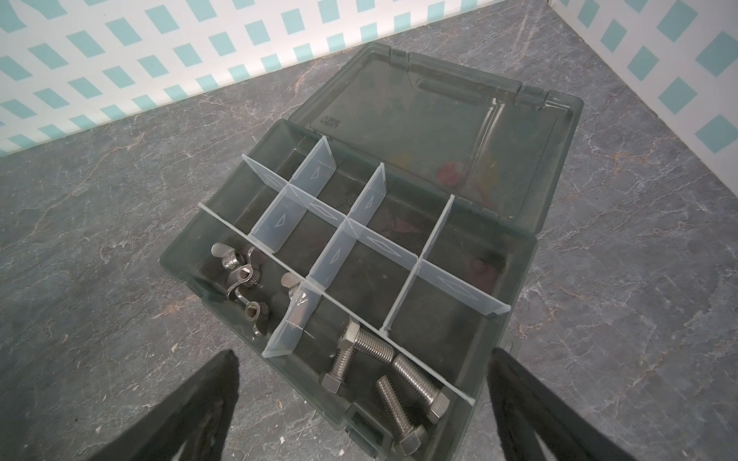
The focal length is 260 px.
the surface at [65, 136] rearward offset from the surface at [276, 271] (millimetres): 163
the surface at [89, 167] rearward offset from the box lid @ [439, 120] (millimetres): 66
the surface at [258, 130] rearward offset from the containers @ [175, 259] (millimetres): 116
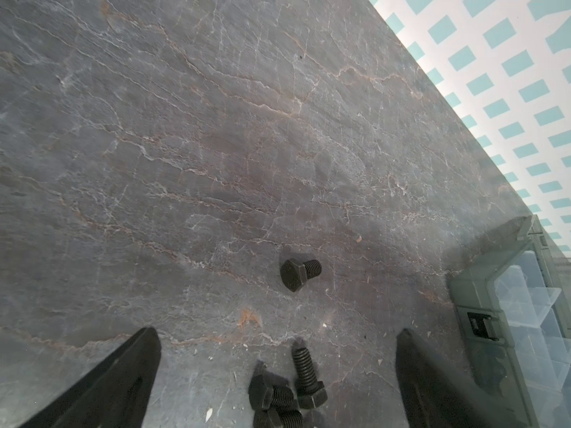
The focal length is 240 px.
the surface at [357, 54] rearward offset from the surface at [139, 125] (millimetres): 156
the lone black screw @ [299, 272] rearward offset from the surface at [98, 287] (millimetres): 49
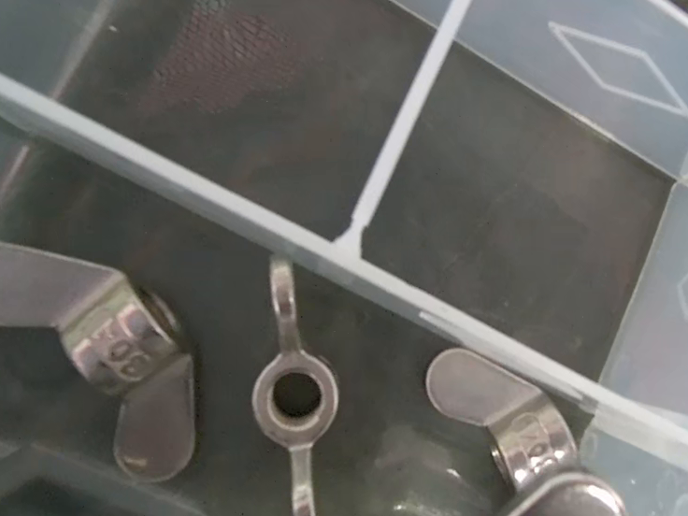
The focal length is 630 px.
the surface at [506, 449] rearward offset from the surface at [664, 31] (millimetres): 28
